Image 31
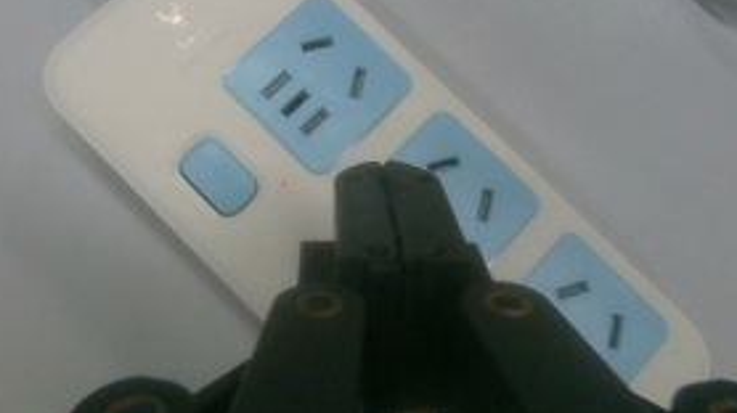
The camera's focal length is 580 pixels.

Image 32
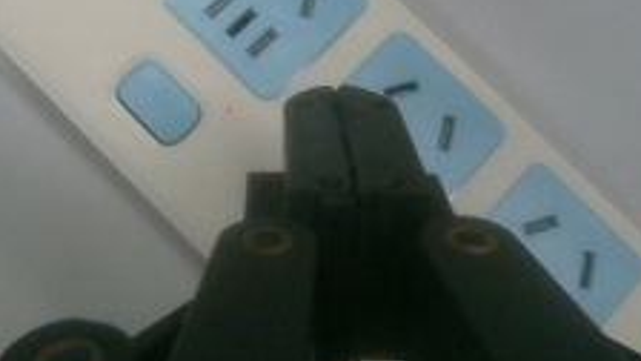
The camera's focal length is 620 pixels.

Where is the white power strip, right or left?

Left

